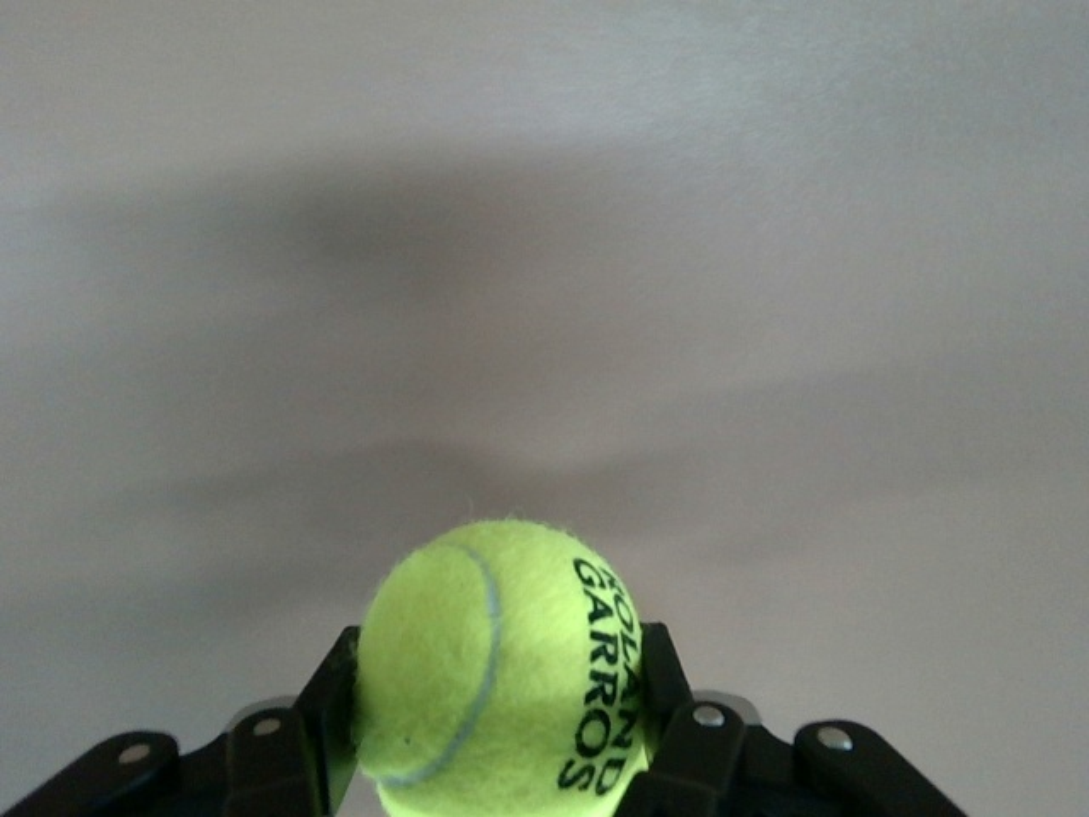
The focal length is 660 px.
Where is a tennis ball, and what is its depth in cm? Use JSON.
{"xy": [497, 681], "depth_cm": 11.6}
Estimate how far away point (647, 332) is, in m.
0.212
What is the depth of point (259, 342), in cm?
21.1
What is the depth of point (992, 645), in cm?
25.8
